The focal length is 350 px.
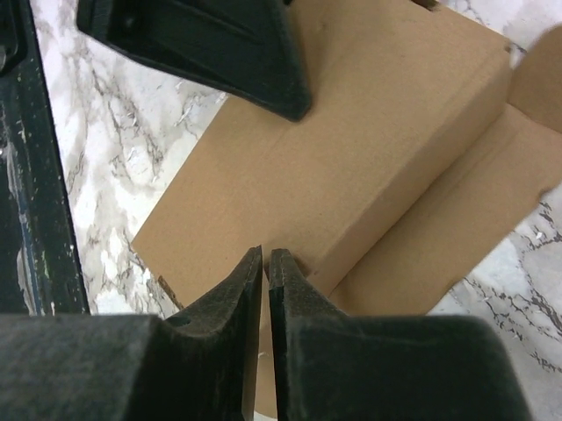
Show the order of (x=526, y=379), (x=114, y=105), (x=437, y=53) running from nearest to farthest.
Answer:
(x=526, y=379), (x=437, y=53), (x=114, y=105)

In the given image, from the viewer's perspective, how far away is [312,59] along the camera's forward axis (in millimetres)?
150

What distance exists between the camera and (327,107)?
0.145 m

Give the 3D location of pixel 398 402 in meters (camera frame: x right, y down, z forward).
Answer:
(0.010, 0.016, 0.029)

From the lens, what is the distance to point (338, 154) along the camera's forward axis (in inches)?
5.59

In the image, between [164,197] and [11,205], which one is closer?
[164,197]

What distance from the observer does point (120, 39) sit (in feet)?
0.383

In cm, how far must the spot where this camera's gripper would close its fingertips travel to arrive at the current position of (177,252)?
5.4

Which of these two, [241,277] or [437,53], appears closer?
[241,277]

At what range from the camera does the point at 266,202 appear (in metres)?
0.155

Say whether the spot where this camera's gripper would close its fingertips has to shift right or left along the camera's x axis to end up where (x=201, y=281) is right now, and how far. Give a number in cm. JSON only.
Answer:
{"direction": "left", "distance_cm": 3.3}

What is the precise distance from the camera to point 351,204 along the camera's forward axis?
0.457 feet

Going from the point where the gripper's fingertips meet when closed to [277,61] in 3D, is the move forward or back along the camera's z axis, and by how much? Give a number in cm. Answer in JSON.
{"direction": "back", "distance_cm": 1.8}

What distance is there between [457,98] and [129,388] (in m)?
0.135

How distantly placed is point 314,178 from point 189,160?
0.070 meters

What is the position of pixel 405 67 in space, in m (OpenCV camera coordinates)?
(0.047, -0.056, 0.132)

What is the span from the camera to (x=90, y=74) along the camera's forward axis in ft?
1.011

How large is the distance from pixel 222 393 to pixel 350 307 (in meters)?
0.136

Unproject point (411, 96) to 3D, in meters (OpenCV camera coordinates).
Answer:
(0.049, -0.044, 0.131)

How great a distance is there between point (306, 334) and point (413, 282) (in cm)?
15.5

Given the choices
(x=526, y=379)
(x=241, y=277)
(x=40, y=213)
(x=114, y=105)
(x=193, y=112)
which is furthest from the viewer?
(x=40, y=213)

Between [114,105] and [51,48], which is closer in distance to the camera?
[114,105]

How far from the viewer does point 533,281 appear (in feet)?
0.510

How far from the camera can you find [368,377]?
0.100 feet

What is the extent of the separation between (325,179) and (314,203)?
0.011 m

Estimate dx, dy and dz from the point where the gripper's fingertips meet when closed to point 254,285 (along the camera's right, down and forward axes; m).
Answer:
(-0.003, 0.006, -0.034)

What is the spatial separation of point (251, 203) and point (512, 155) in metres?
0.124
